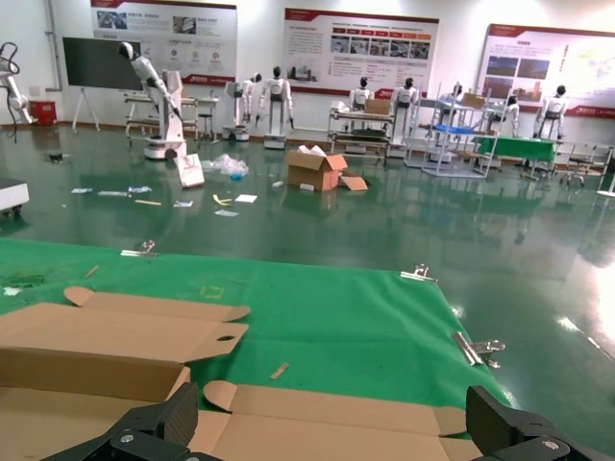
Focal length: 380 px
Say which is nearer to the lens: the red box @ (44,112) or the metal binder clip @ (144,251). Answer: The metal binder clip.
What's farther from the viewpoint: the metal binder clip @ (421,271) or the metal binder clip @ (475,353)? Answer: The metal binder clip @ (421,271).
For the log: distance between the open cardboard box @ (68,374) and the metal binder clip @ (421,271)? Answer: 66.3 centimeters.
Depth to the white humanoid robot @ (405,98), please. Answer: 610.2 centimeters.
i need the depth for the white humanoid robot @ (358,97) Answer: 625.2 centimeters.
